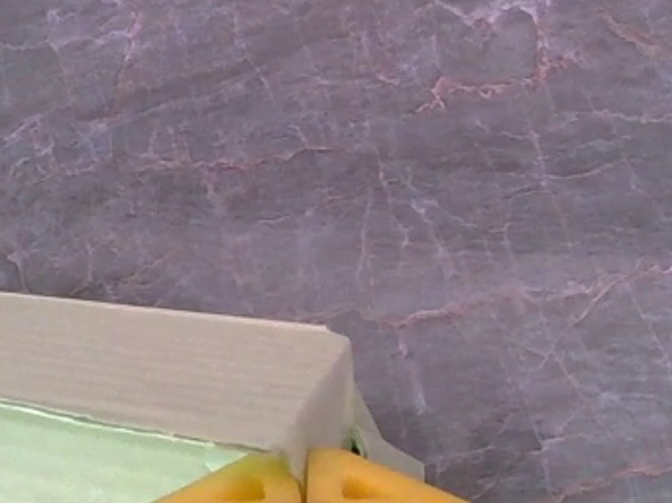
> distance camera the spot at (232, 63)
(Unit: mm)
Approximately 250 millimetres.
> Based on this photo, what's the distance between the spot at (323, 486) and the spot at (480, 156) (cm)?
Approximately 15.9 centimetres.
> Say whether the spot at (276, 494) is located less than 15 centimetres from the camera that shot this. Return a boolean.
True
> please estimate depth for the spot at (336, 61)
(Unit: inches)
Approximately 9.6 inches.
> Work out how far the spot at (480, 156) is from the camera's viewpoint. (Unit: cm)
Approximately 22.6 centimetres.
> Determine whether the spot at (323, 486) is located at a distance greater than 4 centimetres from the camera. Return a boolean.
True
